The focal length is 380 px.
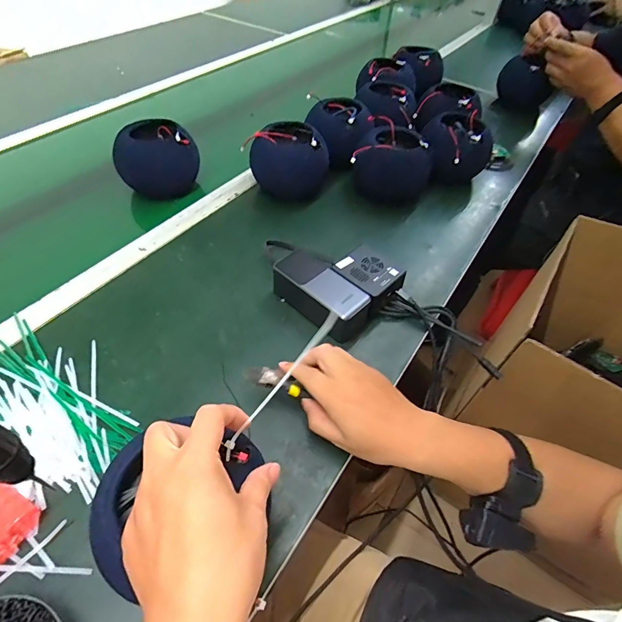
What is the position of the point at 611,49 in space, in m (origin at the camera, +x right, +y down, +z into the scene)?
(0.703, -0.612, 0.895)

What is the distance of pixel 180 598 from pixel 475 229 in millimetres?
651

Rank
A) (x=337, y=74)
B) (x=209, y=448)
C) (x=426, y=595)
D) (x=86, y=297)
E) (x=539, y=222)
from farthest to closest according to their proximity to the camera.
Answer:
(x=337, y=74) > (x=539, y=222) > (x=86, y=297) > (x=426, y=595) > (x=209, y=448)

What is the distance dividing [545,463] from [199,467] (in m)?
0.339

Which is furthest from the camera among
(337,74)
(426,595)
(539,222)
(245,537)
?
(337,74)

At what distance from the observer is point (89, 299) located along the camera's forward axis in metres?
0.516

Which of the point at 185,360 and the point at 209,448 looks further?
the point at 185,360

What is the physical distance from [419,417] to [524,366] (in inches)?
12.24

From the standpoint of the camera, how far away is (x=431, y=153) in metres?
0.678

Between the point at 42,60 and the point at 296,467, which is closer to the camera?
the point at 296,467

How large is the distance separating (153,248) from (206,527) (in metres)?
0.459

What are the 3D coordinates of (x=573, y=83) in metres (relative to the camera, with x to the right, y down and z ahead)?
(0.591, -0.511, 0.862)

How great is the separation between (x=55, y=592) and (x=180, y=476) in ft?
0.653

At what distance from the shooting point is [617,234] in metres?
0.763

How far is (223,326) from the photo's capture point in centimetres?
49.0

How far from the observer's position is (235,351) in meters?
0.465

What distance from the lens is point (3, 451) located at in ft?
0.826

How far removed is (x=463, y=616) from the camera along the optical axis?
16.45 inches

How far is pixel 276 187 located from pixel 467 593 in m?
0.626

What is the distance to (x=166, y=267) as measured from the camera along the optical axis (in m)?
0.549

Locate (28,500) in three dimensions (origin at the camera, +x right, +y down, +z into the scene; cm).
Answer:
(-25.1, 16.9, 34.1)

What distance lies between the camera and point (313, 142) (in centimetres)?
62.8
